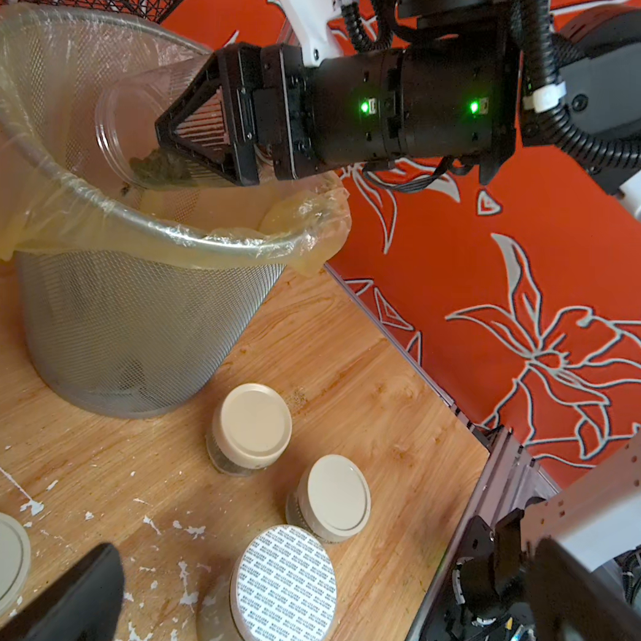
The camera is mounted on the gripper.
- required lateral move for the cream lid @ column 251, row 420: left
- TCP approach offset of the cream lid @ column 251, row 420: 283 millimeters
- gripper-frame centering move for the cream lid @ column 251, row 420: 73 millimeters to the left / 188 millimeters down
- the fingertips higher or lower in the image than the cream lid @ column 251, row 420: lower
